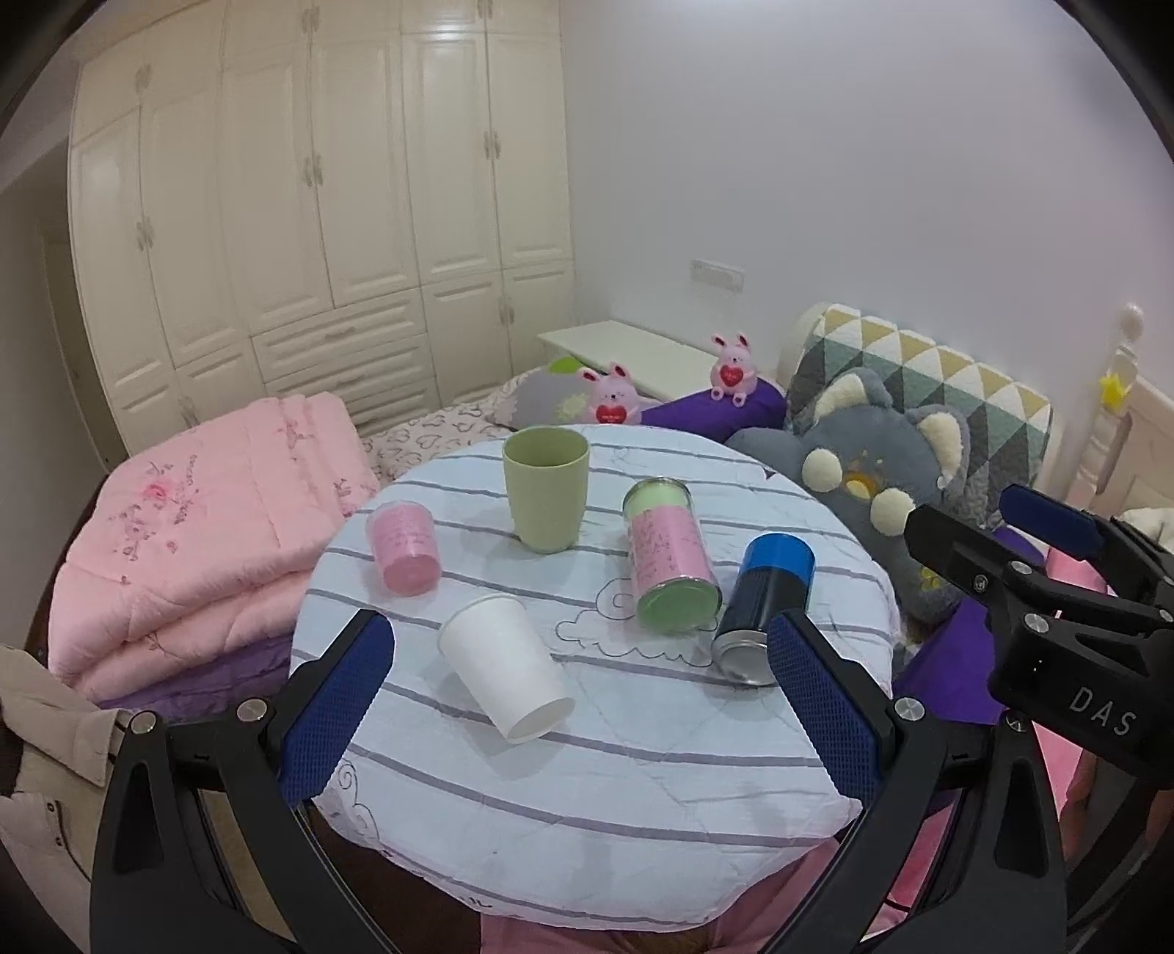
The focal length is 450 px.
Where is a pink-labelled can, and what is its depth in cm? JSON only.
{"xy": [674, 584], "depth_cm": 31.4}
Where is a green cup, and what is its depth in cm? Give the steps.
Position in the image: (548, 525)
Endpoints: (546, 426), (546, 553)
Size in pixels = 553 − 426 = 127 px
Physical size ≈ 12.1 cm
Depth = focal length × physical size / size in pixels = 450 × 12.1 / 127 = 42.9 cm
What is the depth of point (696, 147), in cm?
121.9
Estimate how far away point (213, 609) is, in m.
0.641
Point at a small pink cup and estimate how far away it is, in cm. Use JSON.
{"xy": [401, 531], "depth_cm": 37.8}
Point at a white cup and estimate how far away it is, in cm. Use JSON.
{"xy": [491, 643], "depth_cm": 27.6}
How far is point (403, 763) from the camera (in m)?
0.250
